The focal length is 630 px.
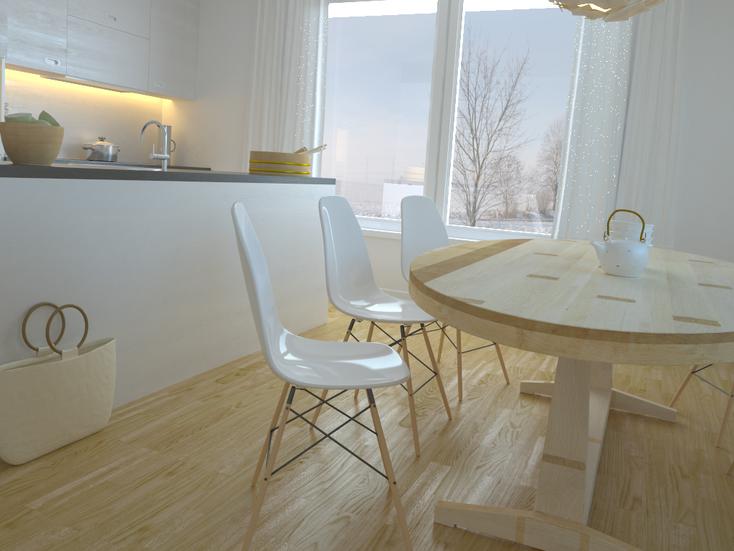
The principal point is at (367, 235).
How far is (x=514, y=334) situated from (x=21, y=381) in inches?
61.5

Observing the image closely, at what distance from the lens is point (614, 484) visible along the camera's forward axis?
2.16 metres

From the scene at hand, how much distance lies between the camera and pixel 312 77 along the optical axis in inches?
206

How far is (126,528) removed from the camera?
1721 millimetres

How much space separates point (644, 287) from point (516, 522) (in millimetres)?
750

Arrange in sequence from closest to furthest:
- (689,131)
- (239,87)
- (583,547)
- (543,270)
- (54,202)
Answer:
(583,547)
(543,270)
(54,202)
(689,131)
(239,87)

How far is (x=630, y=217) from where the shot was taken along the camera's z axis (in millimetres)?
4252

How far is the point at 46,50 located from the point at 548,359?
3.86 meters

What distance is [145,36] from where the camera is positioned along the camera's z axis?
16.9 ft

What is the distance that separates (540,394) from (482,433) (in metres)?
0.63

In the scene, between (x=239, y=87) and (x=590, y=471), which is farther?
(x=239, y=87)

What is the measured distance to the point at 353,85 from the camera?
5.23 m

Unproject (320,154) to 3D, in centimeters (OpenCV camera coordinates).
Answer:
(-39, -67, 526)

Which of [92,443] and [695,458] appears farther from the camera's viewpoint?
[695,458]

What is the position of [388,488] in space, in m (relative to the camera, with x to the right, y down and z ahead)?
(0.07, 0.81, 2.03)

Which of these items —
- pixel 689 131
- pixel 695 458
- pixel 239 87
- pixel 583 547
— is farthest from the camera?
pixel 239 87

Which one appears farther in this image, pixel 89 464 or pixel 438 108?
pixel 438 108

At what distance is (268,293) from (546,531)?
102cm

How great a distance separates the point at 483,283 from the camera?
5.55 feet

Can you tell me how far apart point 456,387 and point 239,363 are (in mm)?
1092

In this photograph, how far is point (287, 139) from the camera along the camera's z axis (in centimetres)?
529

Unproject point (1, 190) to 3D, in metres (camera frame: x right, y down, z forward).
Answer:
(-1.15, -0.14, 2.00)

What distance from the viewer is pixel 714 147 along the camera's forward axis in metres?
4.11
